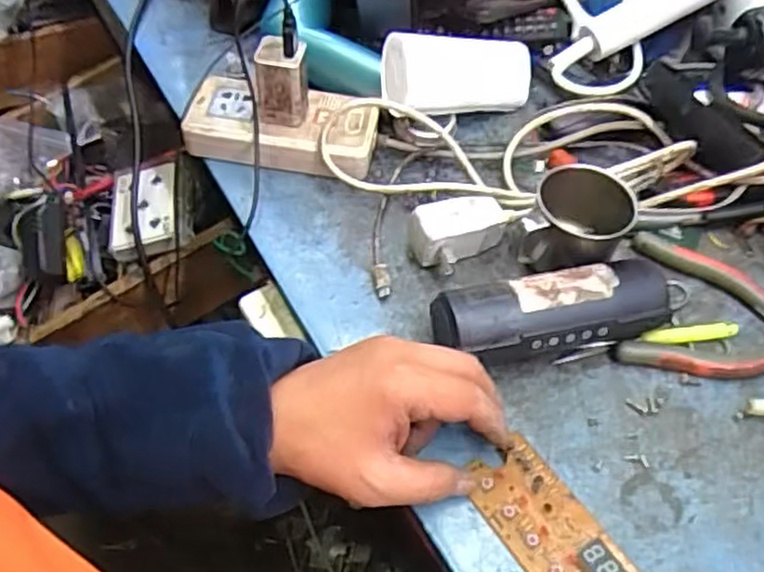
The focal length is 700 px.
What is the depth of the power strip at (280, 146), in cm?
56.8
